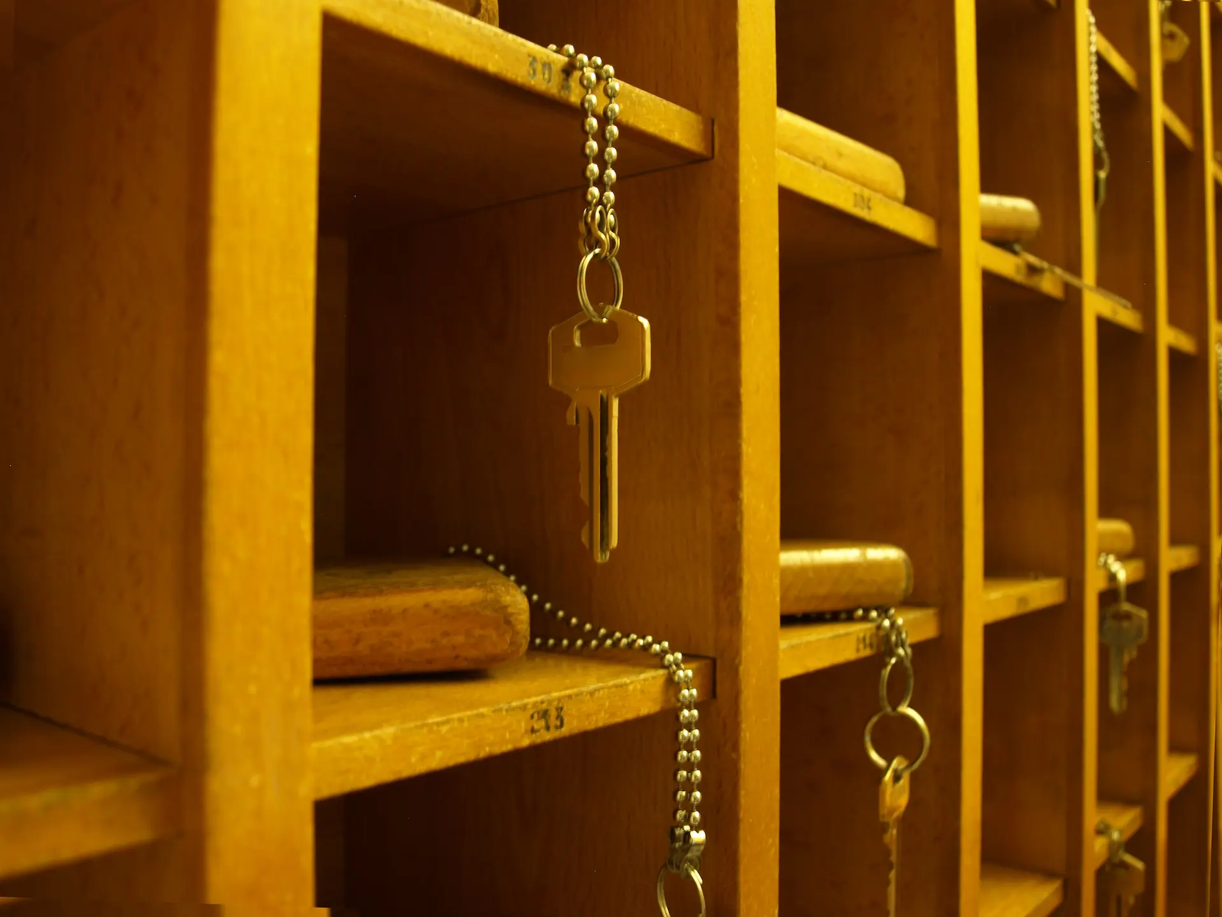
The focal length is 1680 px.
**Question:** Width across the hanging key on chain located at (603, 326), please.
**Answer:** 2.0 cm

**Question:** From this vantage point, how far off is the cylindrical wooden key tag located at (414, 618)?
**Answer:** 35.2 cm

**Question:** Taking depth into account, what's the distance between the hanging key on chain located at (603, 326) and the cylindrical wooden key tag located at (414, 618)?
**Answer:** 7.5 cm

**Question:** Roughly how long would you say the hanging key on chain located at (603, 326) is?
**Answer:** 10.4 cm

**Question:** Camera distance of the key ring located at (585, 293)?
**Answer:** 35.0 cm

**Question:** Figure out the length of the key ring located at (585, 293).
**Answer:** 1.6 cm

